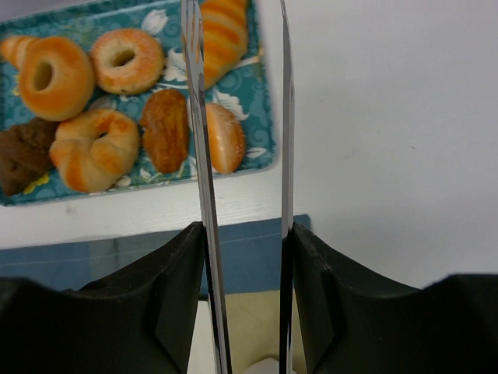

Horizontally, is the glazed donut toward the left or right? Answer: left
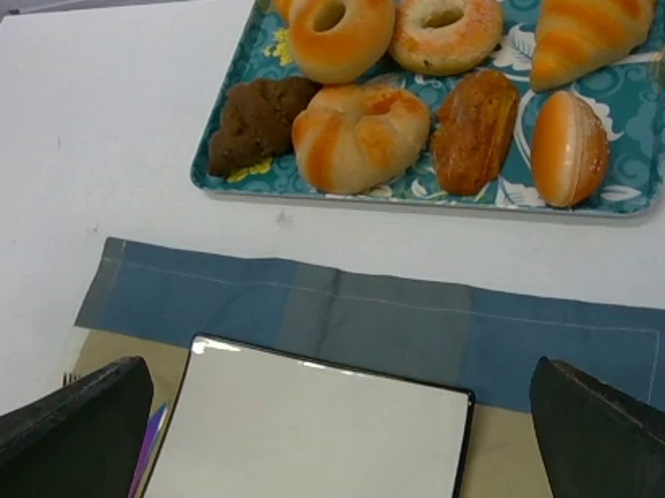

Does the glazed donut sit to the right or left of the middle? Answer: right
